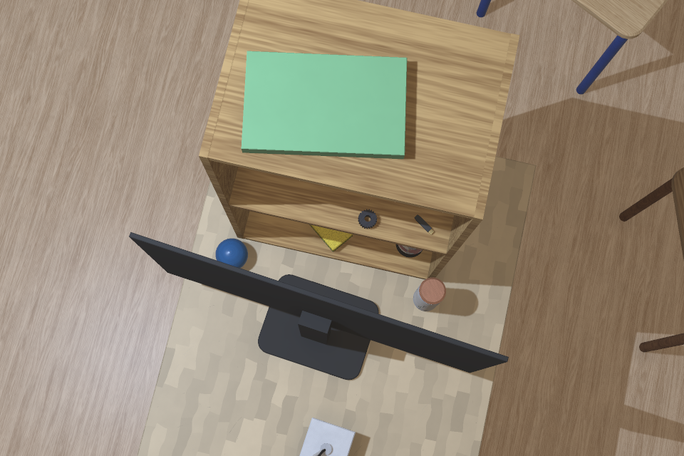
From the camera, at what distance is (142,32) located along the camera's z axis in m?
2.867

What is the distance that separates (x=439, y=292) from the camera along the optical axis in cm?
185.9

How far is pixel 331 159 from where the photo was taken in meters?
1.382

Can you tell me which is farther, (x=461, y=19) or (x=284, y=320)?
(x=461, y=19)

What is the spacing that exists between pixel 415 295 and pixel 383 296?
8.8cm

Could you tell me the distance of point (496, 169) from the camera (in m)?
2.048

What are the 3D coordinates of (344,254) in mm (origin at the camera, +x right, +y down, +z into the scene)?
(5, 54, 1993)

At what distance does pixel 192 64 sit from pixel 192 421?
1278 mm

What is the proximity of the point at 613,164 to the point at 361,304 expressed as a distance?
3.882 feet

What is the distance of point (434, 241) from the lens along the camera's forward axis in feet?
5.517

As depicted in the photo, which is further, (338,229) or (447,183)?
(338,229)

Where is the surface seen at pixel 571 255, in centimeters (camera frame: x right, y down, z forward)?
(66.1, 7.9, 276.2)

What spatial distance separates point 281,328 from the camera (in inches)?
77.29

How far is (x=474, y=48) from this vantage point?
1419 mm

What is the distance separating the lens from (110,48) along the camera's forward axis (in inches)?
112.41

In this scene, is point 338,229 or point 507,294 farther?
point 507,294

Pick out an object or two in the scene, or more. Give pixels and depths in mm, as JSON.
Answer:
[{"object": "box", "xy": [325, 105], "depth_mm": 1374}, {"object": "can", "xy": [429, 294], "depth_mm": 1858}]

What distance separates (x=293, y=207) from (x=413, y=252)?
1.138 feet
